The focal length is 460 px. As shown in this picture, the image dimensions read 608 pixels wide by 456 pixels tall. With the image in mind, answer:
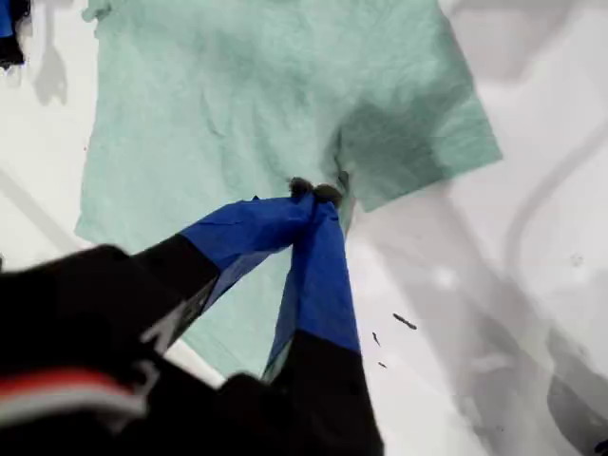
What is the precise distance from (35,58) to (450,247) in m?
0.446

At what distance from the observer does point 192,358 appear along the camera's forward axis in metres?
0.404

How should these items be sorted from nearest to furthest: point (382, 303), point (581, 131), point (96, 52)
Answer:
point (581, 131), point (382, 303), point (96, 52)

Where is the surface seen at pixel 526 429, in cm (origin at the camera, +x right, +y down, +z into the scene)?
(12.5, 11.1, 26.0)

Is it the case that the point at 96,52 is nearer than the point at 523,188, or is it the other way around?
the point at 523,188

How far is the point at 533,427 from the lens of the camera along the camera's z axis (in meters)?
0.257

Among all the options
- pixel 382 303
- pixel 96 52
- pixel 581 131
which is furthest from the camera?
pixel 96 52

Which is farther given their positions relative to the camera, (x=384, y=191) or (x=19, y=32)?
(x=19, y=32)

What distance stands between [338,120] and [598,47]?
132 mm

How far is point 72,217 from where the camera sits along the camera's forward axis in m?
0.476

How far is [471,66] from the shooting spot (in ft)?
0.796

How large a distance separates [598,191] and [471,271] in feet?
0.242

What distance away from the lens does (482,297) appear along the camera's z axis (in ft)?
0.861

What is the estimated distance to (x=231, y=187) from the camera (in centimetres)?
33.9

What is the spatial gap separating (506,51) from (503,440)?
211 millimetres

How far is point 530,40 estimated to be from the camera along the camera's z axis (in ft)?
0.735

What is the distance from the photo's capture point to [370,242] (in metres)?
0.296

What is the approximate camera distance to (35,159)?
499 mm

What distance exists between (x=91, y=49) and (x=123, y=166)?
0.109m

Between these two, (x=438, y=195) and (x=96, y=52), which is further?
(x=96, y=52)

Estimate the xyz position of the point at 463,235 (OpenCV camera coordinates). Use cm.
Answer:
(9.1, 0.4, 26.2)

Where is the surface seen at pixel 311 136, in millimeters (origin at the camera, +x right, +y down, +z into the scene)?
(7, -58, 293)
